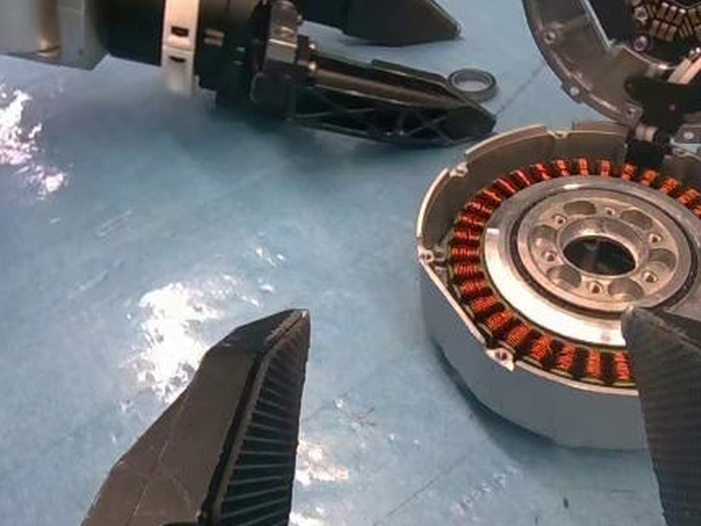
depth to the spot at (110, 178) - 9.6 inches.
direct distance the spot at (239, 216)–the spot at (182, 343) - 2.1 inches.
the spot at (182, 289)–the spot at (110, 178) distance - 2.6 inches.
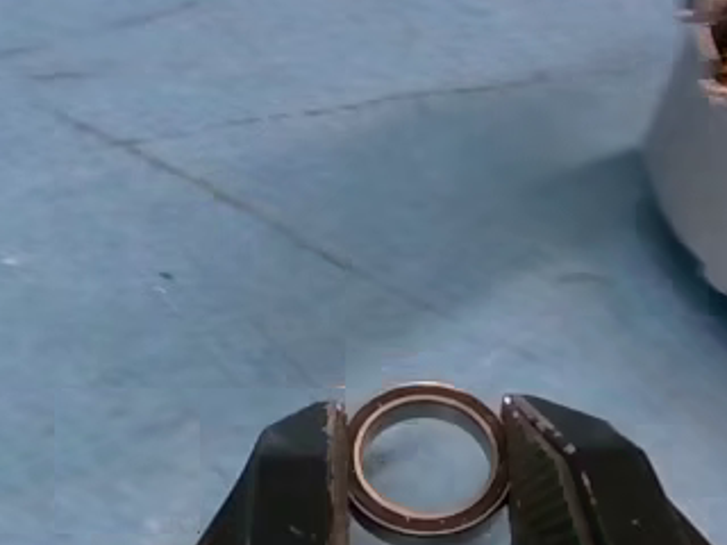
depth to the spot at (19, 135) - 6.4 inches.
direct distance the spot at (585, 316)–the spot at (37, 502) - 3.5 inches.
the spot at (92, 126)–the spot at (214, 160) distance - 1.0 inches.
